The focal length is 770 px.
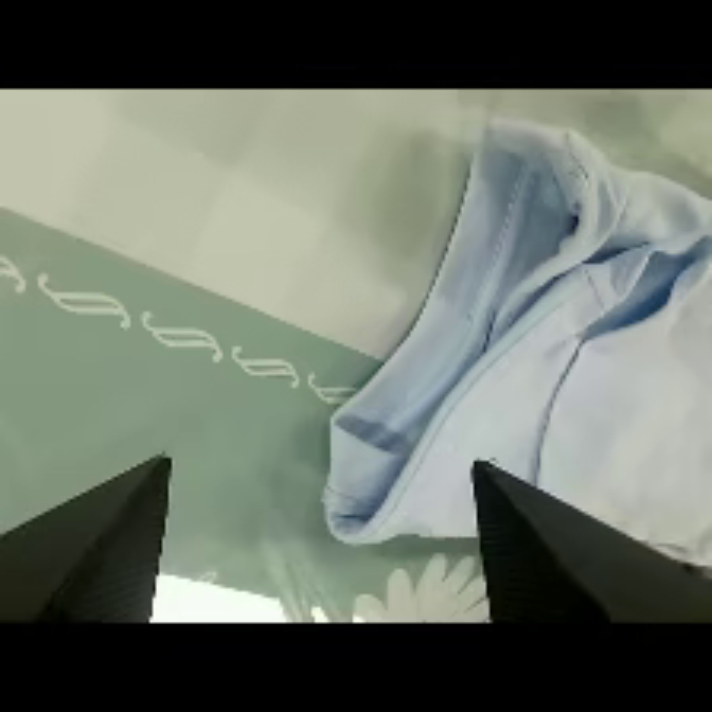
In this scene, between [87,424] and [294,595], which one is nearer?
[87,424]

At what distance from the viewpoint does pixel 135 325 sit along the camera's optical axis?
25.8cm

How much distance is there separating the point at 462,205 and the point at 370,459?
0.362ft

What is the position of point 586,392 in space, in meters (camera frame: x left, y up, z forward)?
(-0.124, -0.012, 0.371)

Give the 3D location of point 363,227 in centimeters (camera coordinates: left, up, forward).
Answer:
(-1.2, 5.2, 28.1)

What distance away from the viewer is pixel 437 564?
370 millimetres

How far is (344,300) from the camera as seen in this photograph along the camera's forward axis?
0.952ft

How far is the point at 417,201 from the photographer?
287 millimetres

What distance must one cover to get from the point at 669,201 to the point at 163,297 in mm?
227

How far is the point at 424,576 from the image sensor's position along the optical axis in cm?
37.0

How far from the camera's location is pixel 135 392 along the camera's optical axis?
26.7 centimetres

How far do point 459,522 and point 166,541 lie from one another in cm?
13.9

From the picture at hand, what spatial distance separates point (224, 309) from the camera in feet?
0.89

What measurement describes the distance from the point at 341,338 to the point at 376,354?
0.065 ft

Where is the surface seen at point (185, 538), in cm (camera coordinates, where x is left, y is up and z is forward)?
(5.8, -6.7, 30.2)

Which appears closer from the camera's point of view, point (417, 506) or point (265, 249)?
point (265, 249)

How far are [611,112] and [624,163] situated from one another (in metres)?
0.03

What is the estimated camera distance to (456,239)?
0.30 m

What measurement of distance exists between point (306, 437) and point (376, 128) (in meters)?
0.12

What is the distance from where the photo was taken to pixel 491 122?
0.29 meters
